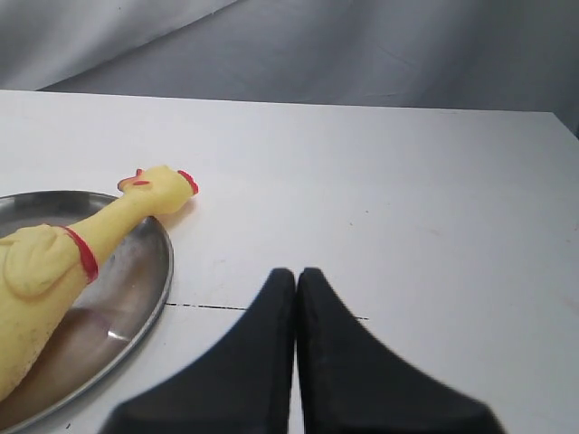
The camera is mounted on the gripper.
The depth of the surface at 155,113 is 633 millimetres.
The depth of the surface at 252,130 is 596 millimetres.
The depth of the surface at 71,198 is 435 millimetres.
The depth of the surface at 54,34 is 939 millimetres.
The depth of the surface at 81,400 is 278 millimetres.
